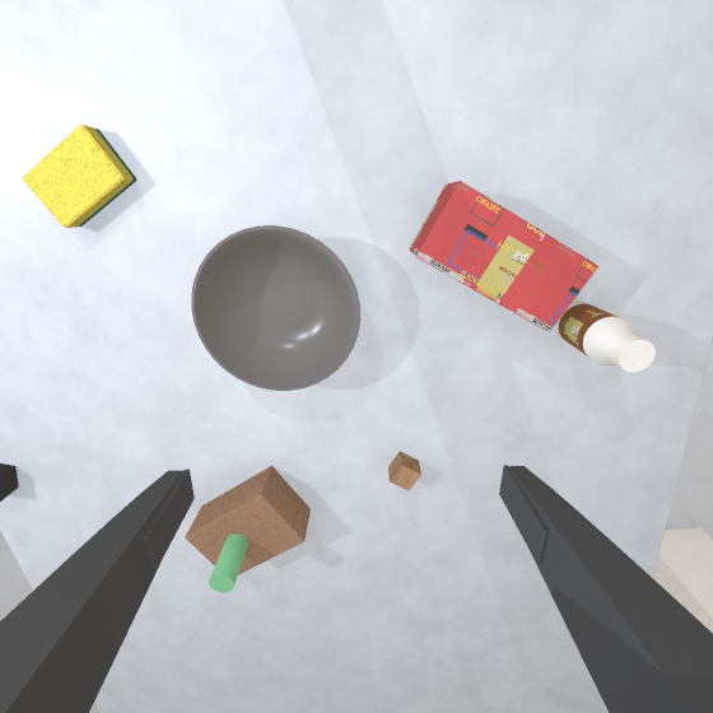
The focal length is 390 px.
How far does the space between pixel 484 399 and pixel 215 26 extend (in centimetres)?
46.8

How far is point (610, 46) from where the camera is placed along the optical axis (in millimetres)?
349

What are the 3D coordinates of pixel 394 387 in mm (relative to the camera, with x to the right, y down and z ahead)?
(46, 38, 477)

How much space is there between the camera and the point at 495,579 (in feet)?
1.928

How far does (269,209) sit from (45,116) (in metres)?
0.229

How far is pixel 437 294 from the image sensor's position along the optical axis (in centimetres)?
43.4

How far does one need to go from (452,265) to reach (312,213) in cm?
15.7

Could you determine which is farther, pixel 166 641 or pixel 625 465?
pixel 166 641

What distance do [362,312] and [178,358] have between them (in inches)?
8.97

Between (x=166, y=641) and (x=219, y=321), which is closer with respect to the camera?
(x=219, y=321)

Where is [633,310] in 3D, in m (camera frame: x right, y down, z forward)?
(0.308, -0.052, 0.434)

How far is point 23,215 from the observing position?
41.5cm

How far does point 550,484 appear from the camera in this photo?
522mm

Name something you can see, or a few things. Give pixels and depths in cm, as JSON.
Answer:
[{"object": "sponge", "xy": [79, 177], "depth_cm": 37.6}, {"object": "bottle", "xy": [604, 338], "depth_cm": 35.6}, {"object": "box", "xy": [501, 255], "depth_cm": 35.1}, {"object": "cylinder", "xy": [228, 563], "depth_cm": 45.2}, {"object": "bowl", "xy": [275, 308], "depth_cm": 44.0}, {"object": "cube", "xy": [404, 471], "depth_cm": 48.6}]

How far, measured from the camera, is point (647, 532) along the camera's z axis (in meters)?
0.548

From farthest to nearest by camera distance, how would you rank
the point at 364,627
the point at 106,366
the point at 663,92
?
1. the point at 364,627
2. the point at 106,366
3. the point at 663,92

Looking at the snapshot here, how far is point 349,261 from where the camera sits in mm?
423

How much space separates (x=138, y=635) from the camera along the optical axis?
2.149ft
